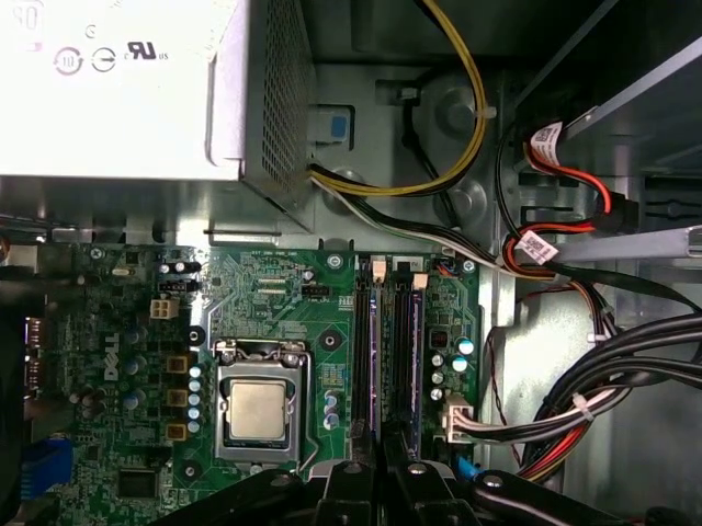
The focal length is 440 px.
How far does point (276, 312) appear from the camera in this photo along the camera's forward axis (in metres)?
0.238

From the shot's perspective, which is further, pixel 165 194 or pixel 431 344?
pixel 431 344

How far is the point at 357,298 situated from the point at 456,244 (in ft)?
0.198

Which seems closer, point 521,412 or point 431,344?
point 431,344

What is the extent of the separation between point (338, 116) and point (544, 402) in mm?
184

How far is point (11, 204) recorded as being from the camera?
0.153 metres

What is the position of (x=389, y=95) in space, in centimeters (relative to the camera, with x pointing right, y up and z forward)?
(2.2, 9.9, 24.8)

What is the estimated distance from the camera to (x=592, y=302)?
20.3cm

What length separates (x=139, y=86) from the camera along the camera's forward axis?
97mm

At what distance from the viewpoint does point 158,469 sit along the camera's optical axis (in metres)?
0.238

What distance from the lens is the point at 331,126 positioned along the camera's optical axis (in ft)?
0.816

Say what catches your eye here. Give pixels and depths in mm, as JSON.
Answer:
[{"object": "green motherboard", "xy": [275, 297], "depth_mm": 238}, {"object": "processor", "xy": [258, 409], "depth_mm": 232}]

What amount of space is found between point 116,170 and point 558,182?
223 millimetres

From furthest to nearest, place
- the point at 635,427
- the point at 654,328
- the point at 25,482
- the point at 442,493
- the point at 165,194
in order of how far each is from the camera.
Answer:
the point at 635,427
the point at 25,482
the point at 654,328
the point at 165,194
the point at 442,493

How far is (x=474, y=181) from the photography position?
9.73 inches

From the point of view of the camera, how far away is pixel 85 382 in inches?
9.45

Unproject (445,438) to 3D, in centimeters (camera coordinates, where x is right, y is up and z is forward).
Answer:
(5.0, -9.0, 22.7)

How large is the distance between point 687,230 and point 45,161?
0.151 metres
